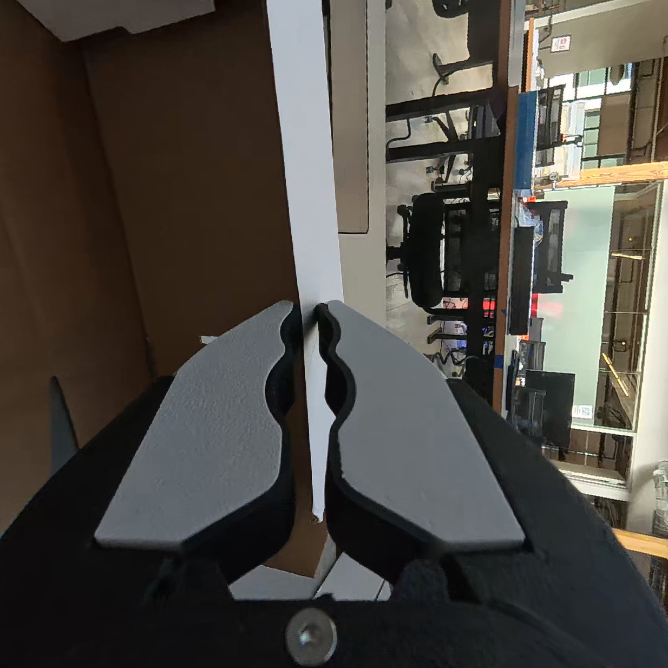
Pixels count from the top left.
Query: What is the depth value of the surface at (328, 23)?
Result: around 37.5 centimetres
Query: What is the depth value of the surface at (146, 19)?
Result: around 14.0 centimetres
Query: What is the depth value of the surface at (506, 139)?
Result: around 144.7 centimetres
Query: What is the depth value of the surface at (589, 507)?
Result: around 7.1 centimetres
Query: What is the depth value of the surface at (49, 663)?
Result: around 4.6 centimetres
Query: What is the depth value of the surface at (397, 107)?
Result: around 188.3 centimetres
